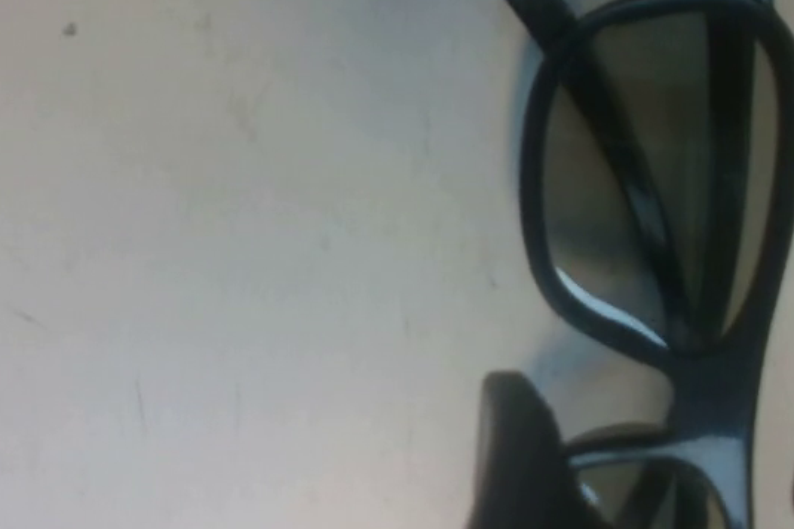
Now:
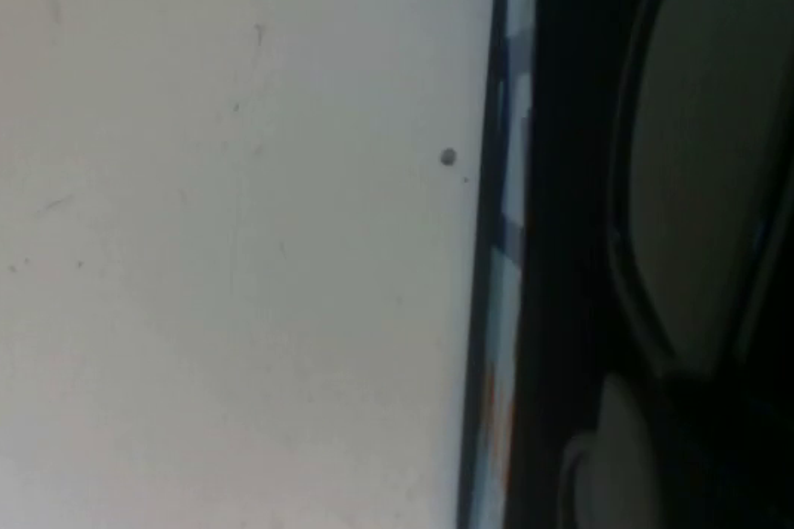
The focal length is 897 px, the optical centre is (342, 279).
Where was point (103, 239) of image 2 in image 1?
out of view
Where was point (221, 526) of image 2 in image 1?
out of view
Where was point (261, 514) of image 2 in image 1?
out of view
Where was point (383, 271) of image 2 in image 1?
out of view
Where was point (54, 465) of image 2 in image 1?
out of view
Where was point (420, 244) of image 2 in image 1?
out of view
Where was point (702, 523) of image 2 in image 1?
on the gripper
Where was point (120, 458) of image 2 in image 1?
out of view
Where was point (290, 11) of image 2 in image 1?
out of view
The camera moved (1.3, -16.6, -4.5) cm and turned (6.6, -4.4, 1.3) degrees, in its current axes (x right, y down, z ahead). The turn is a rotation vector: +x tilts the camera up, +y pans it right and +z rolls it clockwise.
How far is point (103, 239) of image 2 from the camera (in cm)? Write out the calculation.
In image 1: out of view, so can't triangulate
Depth by eye ~ 20.1 cm
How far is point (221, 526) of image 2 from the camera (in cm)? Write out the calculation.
In image 1: out of view, so can't triangulate
Depth by eye ~ 20.9 cm
